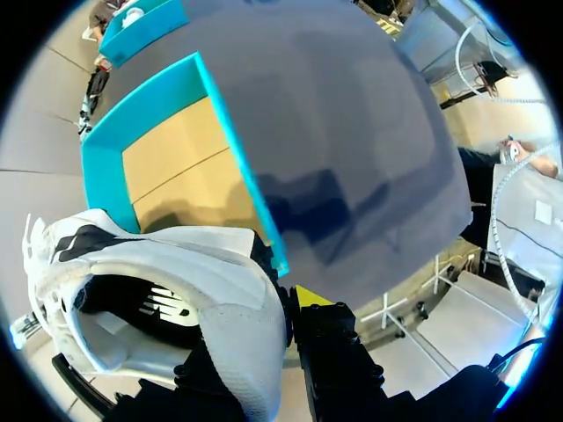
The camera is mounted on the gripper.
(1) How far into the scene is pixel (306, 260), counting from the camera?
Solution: 36.8 centimeters.
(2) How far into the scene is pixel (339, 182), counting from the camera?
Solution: 36.0 centimeters.
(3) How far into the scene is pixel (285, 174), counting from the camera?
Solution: 35.3 centimeters.
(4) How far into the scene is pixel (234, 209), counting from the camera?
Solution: 35.0 centimeters.
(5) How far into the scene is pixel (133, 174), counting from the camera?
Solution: 33.0 centimeters.
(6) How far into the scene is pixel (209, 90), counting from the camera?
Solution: 20.1 centimeters.
